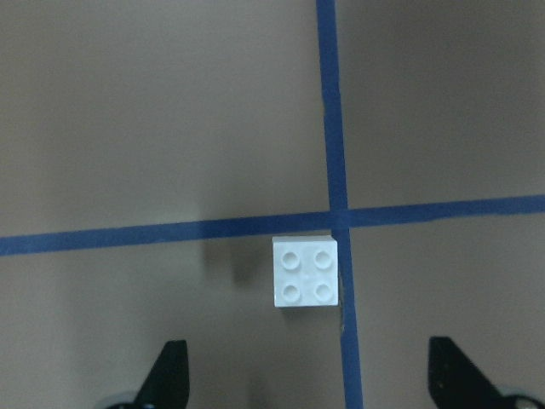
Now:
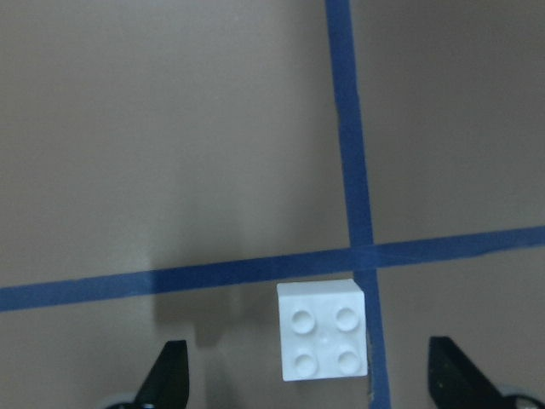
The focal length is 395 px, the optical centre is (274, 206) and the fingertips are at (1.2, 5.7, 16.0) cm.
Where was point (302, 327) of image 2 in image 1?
[290, 264]
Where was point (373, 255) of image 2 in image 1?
[347, 217]
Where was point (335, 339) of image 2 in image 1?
[314, 275]
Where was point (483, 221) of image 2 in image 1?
[432, 195]
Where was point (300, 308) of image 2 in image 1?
[289, 251]
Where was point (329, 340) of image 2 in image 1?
[310, 276]
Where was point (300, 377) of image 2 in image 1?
[287, 303]
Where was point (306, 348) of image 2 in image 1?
[293, 281]
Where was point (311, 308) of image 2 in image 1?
[297, 251]
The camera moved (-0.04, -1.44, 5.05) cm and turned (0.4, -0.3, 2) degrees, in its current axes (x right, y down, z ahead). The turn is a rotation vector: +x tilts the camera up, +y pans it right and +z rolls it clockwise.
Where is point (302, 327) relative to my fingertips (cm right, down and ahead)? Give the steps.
Match in image 1: (290, 264)
Lens distortion: small
Without the rotation = (290, 264) rotated by (-0.4, 0.3, -2) degrees = (294, 266)
Disparity in y = 266 - 327 = -61 px
Pixels from centre = 266 - 206 = 60 px
Depth = (focal length × move down - pixels from centre × move ahead) / disparity = (395 × (-1.44) - 60 × 5.05) / (-61) = (-568.8 - 303) / (-61) = -871.8 / (-61) = 14.3 cm
Right of the camera = (x - centre x) × depth / focal length = (302 - 274) × 14.3 / 395 = 1.0 cm
Down from the camera = (y - centre y) × depth / focal length = (327 - 206) × 14.3 / 395 = 4.4 cm
From the fingertips = (right, down, depth) - fingertips = (1.0, 4.4, 14.3) - (1.2, 5.7, 16.0) = (-0.2, -1.3, -1.7) cm
Between the fingers? maybe
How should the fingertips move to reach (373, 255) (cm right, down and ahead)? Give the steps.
Match in image 1: (347, 217)
Lens distortion: small
Without the rotation = (347, 217) rotated by (-0.4, 0.3, -2) degrees = (350, 217)
Disparity in y = 217 - 255 = -38 px
Pixels from centre = 217 - 206 = 11 px
Depth = (focal length × move down - pixels from centre × move ahead) / disparity = (395 × (-1.44) - 11 × 5.05) / (-38) = (-568.8 - 55.55) / (-38) = -624.35 / (-38) = 16.4 cm
Right of the camera = (x - centre x) × depth / focal length = (373 - 274) × 16.4 / 395 = 4.1 cm
Down from the camera = (y - centre y) × depth / focal length = (255 - 206) × 16.4 / 395 = 2.0 cm
From the fingertips = (right, down, depth) - fingertips = (4.1, 2.0, 16.4) - (1.2, 5.7, 16.0) = (2.9, -3.7, 0.4) cm
Between the fingers? no
